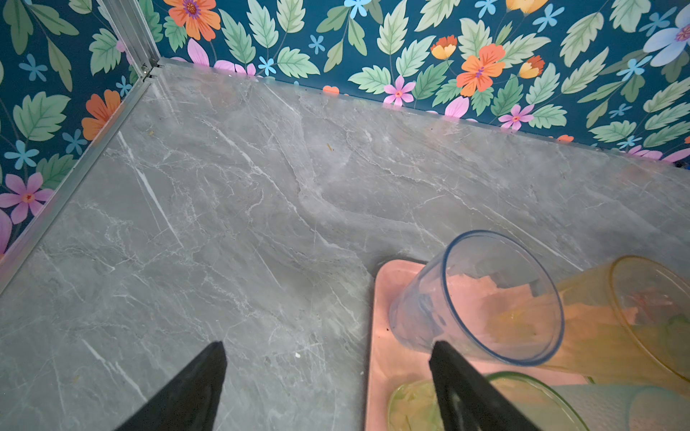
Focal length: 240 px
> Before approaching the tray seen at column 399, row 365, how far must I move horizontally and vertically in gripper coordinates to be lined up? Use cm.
7.5 centimeters right, then 16.2 centimeters down.
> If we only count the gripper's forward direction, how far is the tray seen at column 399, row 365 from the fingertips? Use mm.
103 millimeters.
